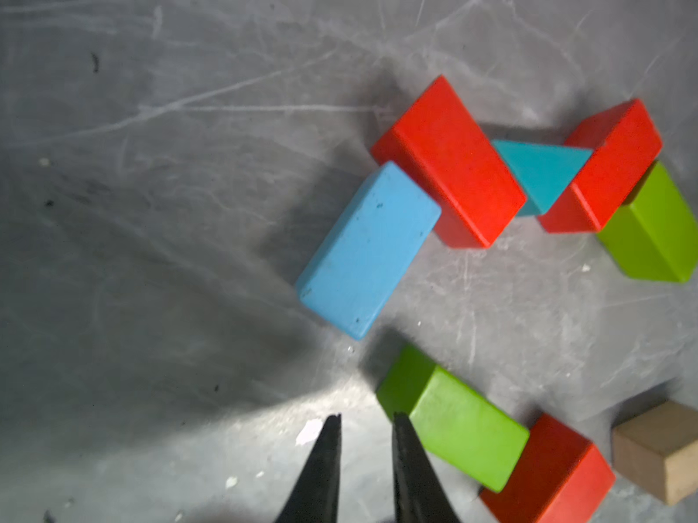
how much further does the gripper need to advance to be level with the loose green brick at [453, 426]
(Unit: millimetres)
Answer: The loose green brick at [453, 426]: 16 millimetres.
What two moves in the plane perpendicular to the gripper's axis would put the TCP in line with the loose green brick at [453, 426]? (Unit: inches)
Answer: Aligning the claw with the loose green brick at [453, 426] in the gripper frame takes 1.2 inches to the right and 0.9 inches down.
